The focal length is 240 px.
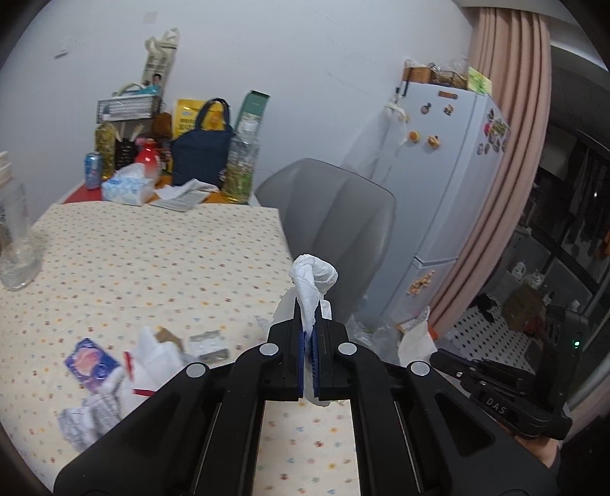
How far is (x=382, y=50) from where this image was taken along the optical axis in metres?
0.89

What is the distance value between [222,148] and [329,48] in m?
0.76

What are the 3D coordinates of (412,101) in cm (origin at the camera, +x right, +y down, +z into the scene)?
(56.1, -74.5, 96.1)

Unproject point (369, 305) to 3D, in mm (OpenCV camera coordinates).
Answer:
(380, 358, 1308)

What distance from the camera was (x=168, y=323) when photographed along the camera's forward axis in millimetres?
268

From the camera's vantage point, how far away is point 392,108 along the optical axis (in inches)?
40.75

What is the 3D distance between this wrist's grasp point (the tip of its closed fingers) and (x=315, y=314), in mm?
26

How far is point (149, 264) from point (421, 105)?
126.7cm

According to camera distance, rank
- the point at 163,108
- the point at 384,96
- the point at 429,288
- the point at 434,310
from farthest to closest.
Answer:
1. the point at 434,310
2. the point at 429,288
3. the point at 384,96
4. the point at 163,108

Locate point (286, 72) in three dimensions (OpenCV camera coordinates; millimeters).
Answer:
(-82, -768, 840)

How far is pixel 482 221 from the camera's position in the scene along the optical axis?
1071 millimetres

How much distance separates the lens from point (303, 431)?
199mm

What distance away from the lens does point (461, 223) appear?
1.01 metres

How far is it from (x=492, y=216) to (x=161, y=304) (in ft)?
4.85

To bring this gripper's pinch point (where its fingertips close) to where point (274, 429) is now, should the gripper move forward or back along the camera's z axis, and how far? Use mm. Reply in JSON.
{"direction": "forward", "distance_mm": 63}

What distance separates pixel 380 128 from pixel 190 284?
120.7cm

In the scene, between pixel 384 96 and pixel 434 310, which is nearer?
pixel 384 96

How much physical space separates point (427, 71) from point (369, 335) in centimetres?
139.4

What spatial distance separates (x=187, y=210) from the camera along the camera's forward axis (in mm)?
537

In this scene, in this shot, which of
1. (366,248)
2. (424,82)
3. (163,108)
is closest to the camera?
(366,248)

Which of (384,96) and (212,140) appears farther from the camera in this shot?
(384,96)

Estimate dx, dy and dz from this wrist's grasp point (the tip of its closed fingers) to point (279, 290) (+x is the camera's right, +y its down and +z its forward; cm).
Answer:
(-4.3, 4.4, 26.7)

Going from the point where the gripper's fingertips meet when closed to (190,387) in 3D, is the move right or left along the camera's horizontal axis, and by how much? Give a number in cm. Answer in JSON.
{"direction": "left", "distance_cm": 3.3}

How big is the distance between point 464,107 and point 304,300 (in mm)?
1128

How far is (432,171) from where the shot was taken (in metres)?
0.93

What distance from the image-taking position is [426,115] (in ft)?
2.97
